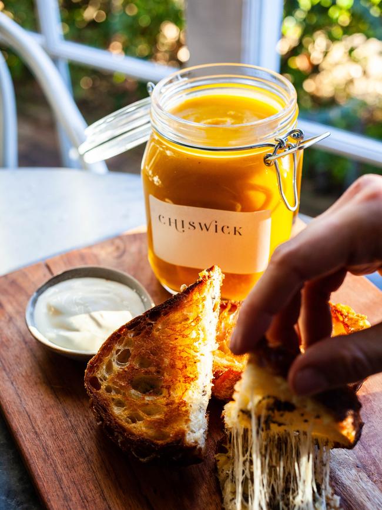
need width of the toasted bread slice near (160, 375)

6.9 cm.

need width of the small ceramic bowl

7.6 cm.

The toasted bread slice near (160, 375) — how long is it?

11.7 cm.

